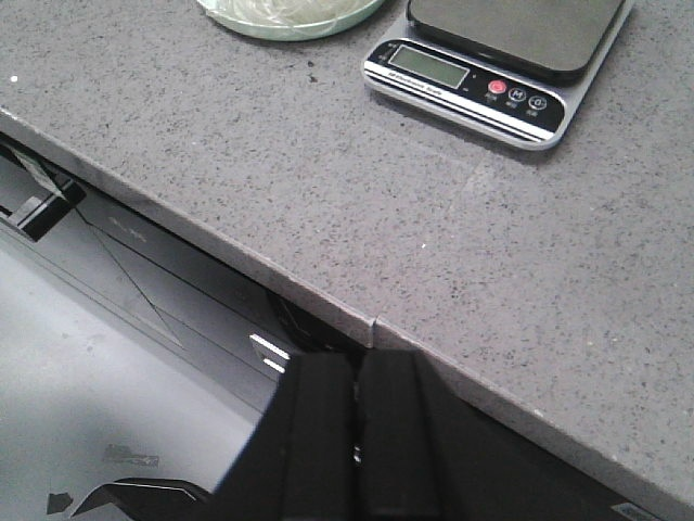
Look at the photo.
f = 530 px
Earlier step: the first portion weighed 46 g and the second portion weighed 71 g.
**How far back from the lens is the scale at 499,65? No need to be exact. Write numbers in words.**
Three hundred seventy-five millimetres.

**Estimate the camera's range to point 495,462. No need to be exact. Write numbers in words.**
Seventy-four millimetres.

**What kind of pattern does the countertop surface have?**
The countertop has a speckled, stone-like pattern with small dark flecks.

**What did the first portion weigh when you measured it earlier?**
The first portion weighed 46 g.

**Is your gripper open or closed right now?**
My gripper looks closed, with its dark fingers together at the bottom of the view.

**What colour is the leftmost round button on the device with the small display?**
The leftmost round button is red.

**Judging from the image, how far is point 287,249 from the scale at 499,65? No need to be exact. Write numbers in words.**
One hundred ninety-seven millimetres.

